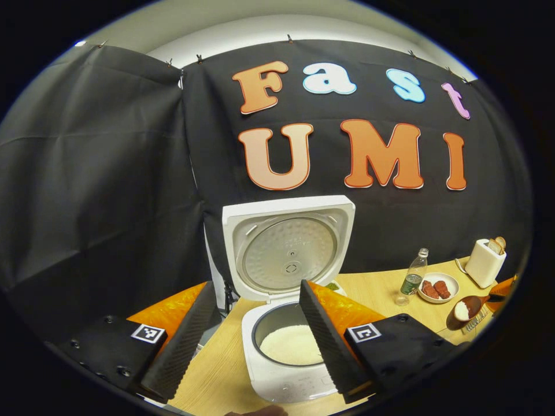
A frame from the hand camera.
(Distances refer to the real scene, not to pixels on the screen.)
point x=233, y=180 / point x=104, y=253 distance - 26.9 in
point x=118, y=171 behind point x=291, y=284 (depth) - 2.7 in
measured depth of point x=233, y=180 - 34.8 in
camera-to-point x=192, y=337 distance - 2.9 in
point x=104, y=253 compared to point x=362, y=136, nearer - point x=104, y=253
